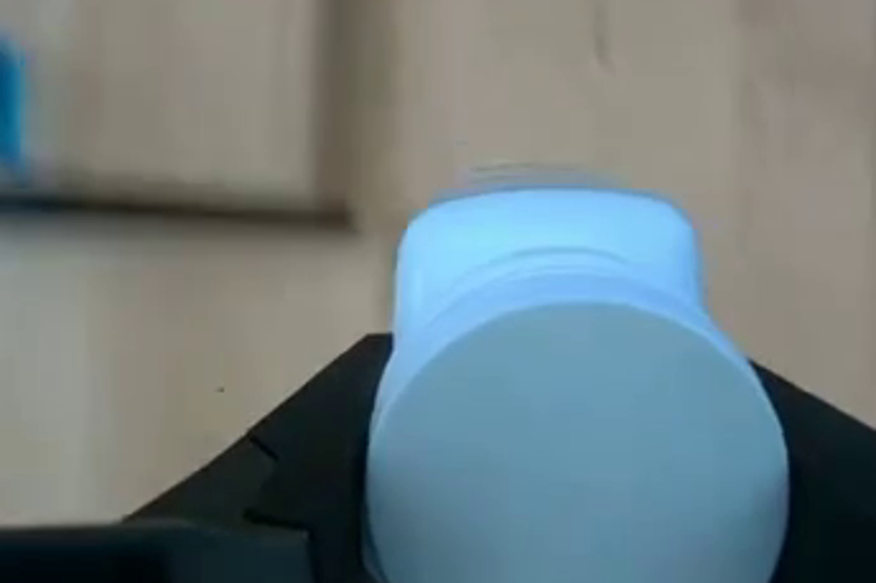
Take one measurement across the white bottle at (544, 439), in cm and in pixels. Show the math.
True size ≈ 3.6 cm
Endpoints: (373, 439), (783, 439)
Size in the image = 783 − 373 = 410 px
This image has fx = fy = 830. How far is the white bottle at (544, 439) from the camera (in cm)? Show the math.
Depth = focal length × true size / size in the image = 830 × 3.6 / 410 = 7.3 cm
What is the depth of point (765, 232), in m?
0.302
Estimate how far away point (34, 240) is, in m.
0.385
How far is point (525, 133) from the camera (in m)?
0.325
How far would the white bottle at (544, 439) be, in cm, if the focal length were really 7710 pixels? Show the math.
Depth = focal length × true size / size in the image = 7710 × 3.6 / 410 = 67.7 cm
